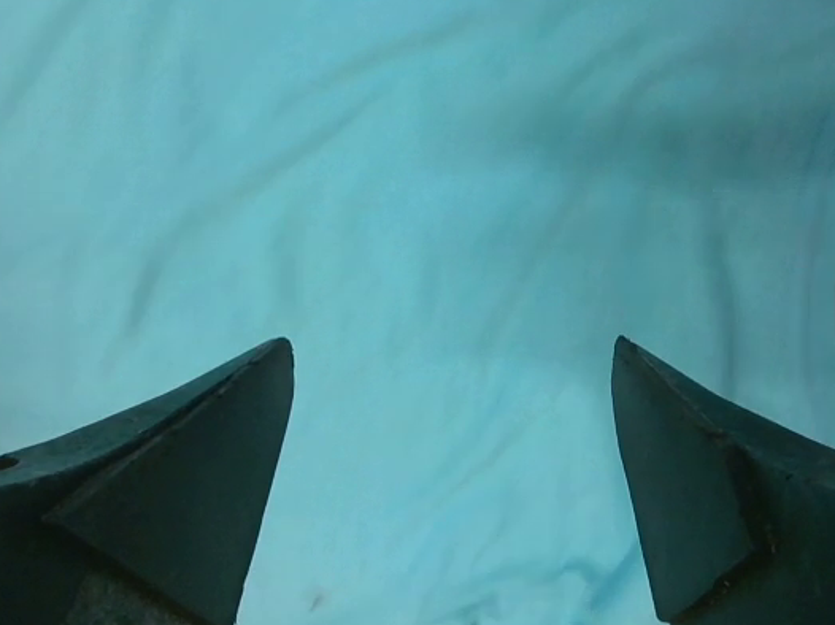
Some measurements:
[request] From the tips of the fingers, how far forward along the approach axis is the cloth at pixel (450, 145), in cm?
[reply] Roughly 9.2 cm
